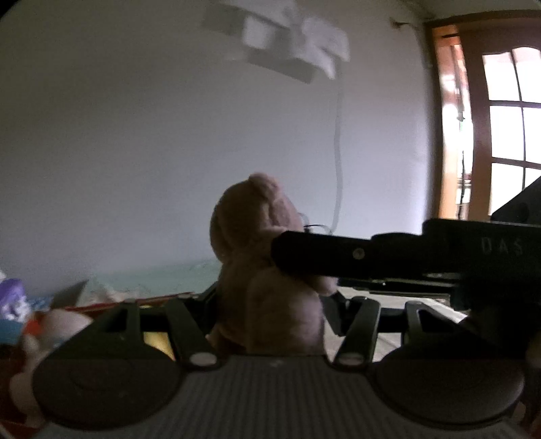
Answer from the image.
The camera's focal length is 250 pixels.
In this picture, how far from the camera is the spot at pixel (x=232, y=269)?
About 12.5 centimetres

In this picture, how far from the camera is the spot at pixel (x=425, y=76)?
About 107.0 centimetres

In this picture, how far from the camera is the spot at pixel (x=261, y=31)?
About 41.2 centimetres

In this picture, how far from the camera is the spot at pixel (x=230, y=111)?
About 68.5 centimetres

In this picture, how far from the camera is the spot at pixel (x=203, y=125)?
About 66.0 centimetres

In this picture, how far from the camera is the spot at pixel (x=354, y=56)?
About 83.2 centimetres

